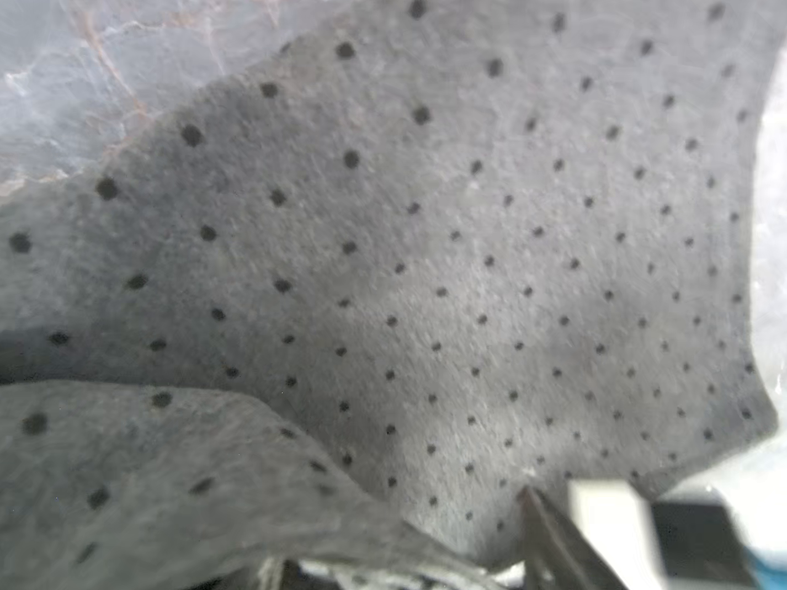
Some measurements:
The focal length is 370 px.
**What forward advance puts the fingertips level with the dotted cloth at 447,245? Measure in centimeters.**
I'd say 7.0 centimeters.

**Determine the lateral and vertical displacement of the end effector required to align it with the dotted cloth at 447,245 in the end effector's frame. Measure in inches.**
The alignment correction needed for the dotted cloth at 447,245 in gripper coordinates is 0.7 inches to the right and 1.5 inches up.

